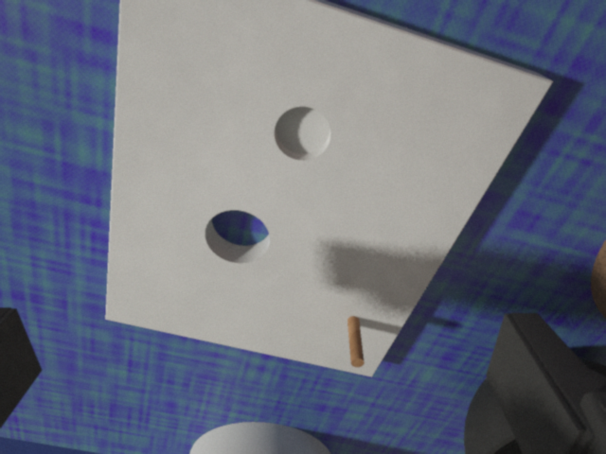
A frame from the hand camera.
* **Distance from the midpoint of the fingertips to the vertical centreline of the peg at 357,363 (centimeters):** 6
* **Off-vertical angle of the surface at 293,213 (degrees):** 90
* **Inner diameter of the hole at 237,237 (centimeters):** 2
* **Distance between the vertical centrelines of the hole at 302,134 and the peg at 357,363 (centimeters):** 8
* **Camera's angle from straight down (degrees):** 33
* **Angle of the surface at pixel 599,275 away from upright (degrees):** 1
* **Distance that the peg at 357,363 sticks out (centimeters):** 2
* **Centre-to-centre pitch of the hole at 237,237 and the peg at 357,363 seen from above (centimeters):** 6
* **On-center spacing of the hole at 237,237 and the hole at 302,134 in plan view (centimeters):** 4
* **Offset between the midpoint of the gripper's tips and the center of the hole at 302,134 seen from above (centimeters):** 3
